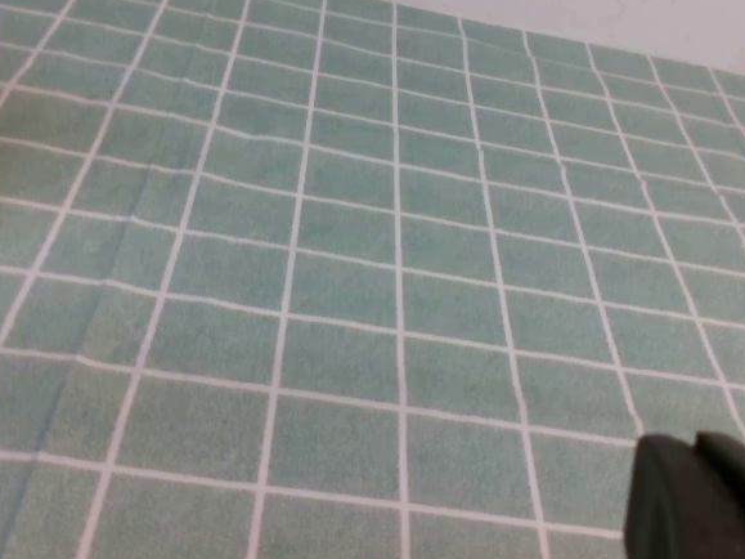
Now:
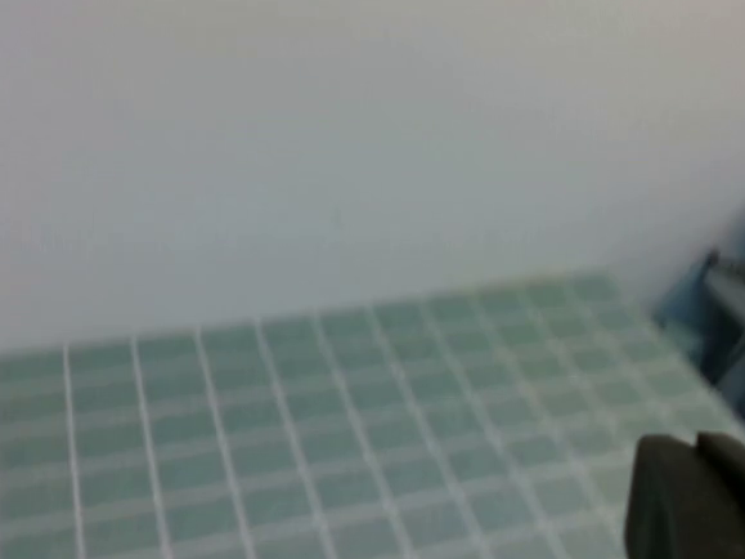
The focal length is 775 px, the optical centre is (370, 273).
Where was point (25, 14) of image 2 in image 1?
out of view
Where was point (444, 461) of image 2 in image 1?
[690, 198]
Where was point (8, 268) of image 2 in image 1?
out of view
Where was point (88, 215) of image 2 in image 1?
out of view
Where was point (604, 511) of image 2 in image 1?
out of view
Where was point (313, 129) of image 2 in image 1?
out of view
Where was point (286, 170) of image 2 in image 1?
out of view
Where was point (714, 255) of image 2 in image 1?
out of view
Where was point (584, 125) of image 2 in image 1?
out of view
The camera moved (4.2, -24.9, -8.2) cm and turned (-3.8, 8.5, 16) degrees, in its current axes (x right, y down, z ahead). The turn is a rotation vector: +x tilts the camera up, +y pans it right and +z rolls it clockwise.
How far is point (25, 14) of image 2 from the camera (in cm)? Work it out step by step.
In image 1: out of view, so can't triangulate
Depth by eye ≈ 41.7 cm
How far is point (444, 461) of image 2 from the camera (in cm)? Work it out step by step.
In image 1: (690, 198)
Lens distortion: small
Without the rotation = (690, 198) rotated by (3.8, -8.5, -16) degrees = (528, 84)
Parallax in y = 84 − 461 = -377 px
Pixels from centre = 84 − 273 = -189 px
Depth = (focal length × move down − pixels from centre × move ahead) / parallax = (775 × (-24.9) − (-189) × (-8.2)) / (-377) = (-19297.5 − 1549.8) / (-377) = -20847.3 / (-377) = 55.3 cm
